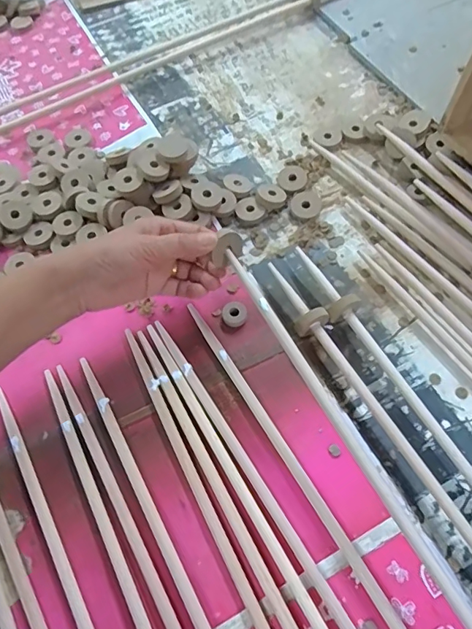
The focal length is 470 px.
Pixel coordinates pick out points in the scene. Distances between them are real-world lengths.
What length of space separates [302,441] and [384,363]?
0.369ft

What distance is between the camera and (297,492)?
1.349 ft

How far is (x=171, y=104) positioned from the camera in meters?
0.641

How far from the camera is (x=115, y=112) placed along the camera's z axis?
2.085 feet

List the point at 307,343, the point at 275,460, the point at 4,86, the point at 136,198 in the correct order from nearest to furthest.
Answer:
the point at 275,460
the point at 307,343
the point at 136,198
the point at 4,86

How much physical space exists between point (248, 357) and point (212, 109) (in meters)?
0.364

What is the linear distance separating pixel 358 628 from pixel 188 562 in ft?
0.458

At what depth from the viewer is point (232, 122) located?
616 mm

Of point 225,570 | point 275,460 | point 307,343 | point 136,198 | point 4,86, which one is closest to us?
point 225,570

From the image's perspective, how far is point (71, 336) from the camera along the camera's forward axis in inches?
19.00

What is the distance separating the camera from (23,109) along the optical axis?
2.065ft

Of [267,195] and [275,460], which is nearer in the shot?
[275,460]

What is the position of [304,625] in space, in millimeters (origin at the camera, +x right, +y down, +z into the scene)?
(52, 238, 358)

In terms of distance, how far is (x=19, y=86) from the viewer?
0.671 metres

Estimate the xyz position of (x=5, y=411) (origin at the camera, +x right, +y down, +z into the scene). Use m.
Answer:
(-0.218, 0.092, 0.441)

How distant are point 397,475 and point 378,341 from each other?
12.8 cm

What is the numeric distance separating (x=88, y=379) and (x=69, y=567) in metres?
0.163

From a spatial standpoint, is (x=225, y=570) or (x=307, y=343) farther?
(x=307, y=343)

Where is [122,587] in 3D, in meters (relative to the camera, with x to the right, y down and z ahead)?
(-0.092, 0.221, 0.378)

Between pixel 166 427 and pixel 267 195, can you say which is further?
pixel 267 195

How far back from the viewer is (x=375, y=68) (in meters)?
0.645

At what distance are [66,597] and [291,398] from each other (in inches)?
9.88

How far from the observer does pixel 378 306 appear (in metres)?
0.488
